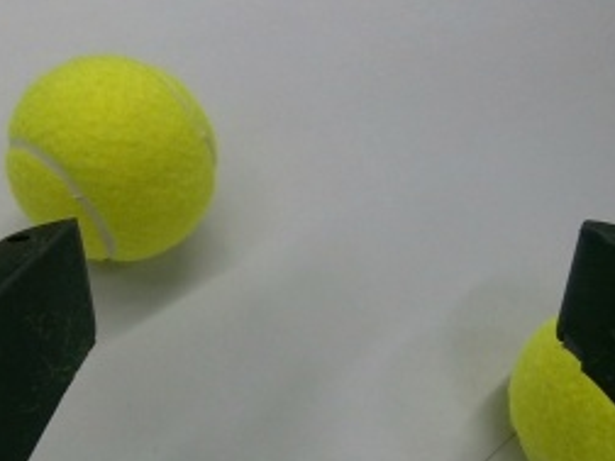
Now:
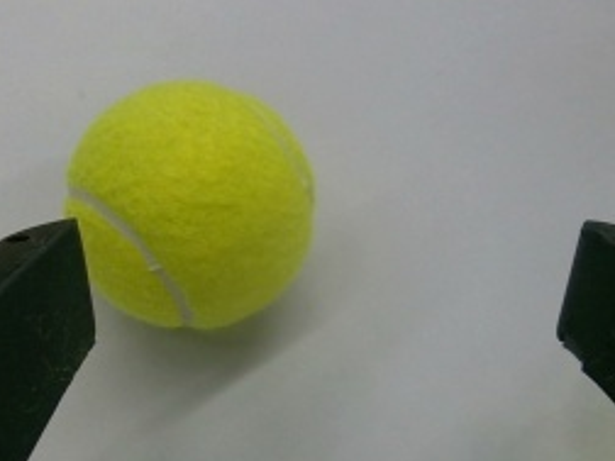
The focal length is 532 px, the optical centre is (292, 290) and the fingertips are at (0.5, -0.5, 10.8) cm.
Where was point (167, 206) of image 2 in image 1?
[84, 143]
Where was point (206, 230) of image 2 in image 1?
[116, 162]
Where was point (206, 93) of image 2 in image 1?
[117, 61]
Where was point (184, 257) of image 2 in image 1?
[99, 184]
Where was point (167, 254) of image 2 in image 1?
[85, 183]
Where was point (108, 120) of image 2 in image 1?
[38, 83]
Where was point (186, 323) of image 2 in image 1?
[108, 250]
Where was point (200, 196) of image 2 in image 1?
[110, 135]
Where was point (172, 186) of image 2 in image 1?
[88, 128]
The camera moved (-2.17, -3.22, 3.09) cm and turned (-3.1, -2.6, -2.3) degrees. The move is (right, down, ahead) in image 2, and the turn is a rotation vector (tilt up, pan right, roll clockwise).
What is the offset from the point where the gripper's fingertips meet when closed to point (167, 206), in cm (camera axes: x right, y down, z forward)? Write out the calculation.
Same point in image 1: (84, 143)
Lens distortion: small
Corrected for the turn = (84, 143) rotated by (3.1, 2.6, 2.3) degrees = (115, 106)
Shift in y = 106 − 206 = -100 px
Pixels from centre = 106 − 290 = -184 px
Depth = (focal length × move down − pixels from centre × move ahead) / shift = (532 × (-3.22) − (-184) × 3.09) / (-100) = (-1713.04 − (-568.56)) / (-100) = -1144.48 / (-100) = 11.4 cm
Right of the camera = (x − centre x) × depth / focal length = (167 − 292) × 11.4 / 532 = -2.7 cm
Down from the camera = (y − centre y) × depth / focal length = (206 − 290) × 11.4 / 532 = -1.8 cm
From the fingertips = (right, down, depth) − fingertips = (-2.7, -1.8, 11.4) − (0.5, -0.5, 10.8) = (-3.2, -1.3, 0.6) cm
Between the fingers? maybe
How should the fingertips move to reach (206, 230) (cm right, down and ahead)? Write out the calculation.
Same point in image 1: (116, 162)
Lens distortion: small
Corrected for the turn = (116, 162) rotated by (3.1, 2.6, 2.3) degrees = (146, 127)
Shift in y = 127 − 230 = -103 px
Pixels from centre = 127 − 290 = -163 px
Depth = (focal length × move down − pixels from centre × move ahead) / shift = (532 × (-3.22) − (-163) × 3.09) / (-103) = (-1713.04 − (-503.67)) / (-103) = -1209.37 / (-103) = 11.7 cm
Right of the camera = (x − centre x) × depth / focal length = (206 − 292) × 11.7 / 532 = -1.9 cm
Down from the camera = (y − centre y) × depth / focal length = (230 − 290) × 11.7 / 532 = -1.3 cm
From the fingertips = (right, down, depth) − fingertips = (-1.9, -1.3, 11.7) − (0.5, -0.5, 10.8) = (-2.4, -0.8, 0.9) cm
Between the fingers? maybe
